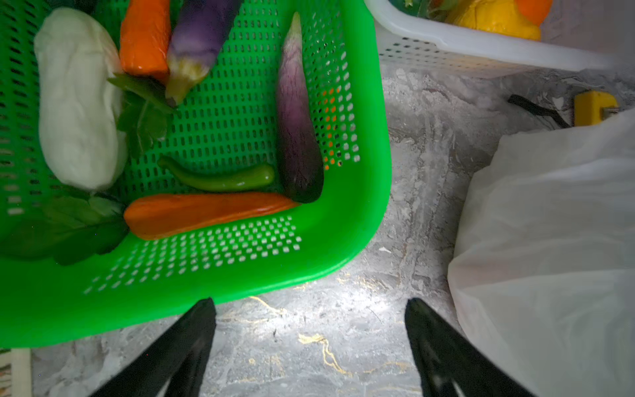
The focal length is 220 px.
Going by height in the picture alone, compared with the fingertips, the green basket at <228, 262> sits higher.
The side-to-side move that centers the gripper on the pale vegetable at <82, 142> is 7 inches to the left.
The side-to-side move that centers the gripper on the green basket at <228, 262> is 2 inches to the left.
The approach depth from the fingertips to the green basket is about 2 inches.
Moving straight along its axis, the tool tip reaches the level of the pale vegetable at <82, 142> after 4 inches.
